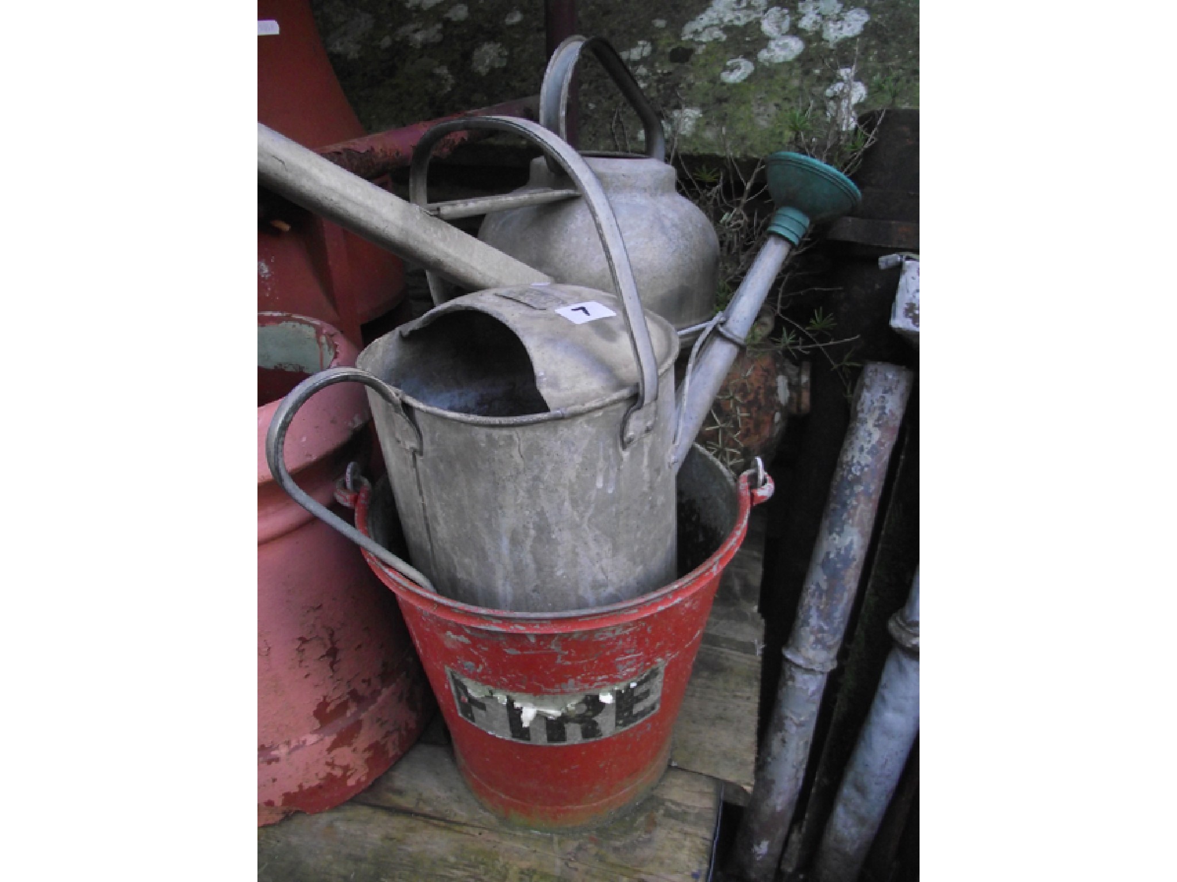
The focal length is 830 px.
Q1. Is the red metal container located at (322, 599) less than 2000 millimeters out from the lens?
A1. yes

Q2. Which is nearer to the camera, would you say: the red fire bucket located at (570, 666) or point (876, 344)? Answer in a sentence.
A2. Between point (876, 344) and the red fire bucket located at (570, 666), the nearer to the camera turns out to be the red fire bucket located at (570, 666).

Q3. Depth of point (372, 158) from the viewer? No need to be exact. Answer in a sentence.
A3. The distance from the camera to point (372, 158) is 776 millimeters.

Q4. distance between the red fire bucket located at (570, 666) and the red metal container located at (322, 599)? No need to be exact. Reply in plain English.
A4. Straight-line distance, the red fire bucket located at (570, 666) to the red metal container located at (322, 599): 210 millimeters.

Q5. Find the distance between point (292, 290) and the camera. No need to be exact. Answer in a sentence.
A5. Point (292, 290) appears at a camera distance of 809 millimeters.

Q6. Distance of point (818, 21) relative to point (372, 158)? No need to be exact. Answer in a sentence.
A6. The 3D distance between point (372, 158) and point (818, 21) comes to 538 millimeters.

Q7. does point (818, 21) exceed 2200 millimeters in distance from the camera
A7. no

